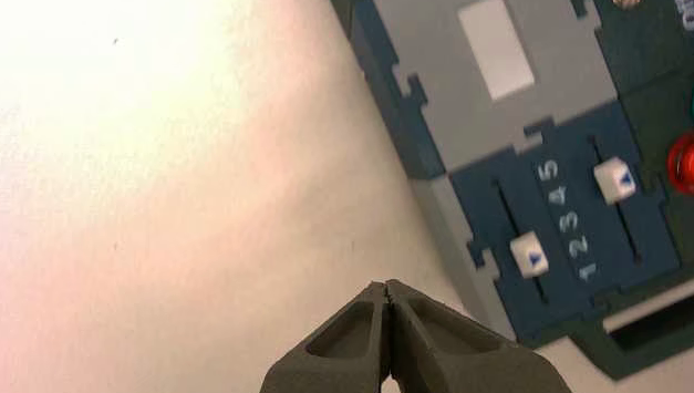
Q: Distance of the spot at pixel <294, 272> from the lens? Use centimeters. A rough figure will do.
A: About 34 centimeters.
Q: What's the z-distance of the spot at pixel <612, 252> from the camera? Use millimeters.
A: About 255 millimeters.
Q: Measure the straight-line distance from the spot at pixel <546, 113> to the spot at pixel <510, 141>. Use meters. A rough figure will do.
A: About 0.02 meters.
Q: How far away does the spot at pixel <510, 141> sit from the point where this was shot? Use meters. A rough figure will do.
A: About 0.25 meters.
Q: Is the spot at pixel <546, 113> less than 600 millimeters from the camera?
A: Yep.
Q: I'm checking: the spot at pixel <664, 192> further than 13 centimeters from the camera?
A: Yep.
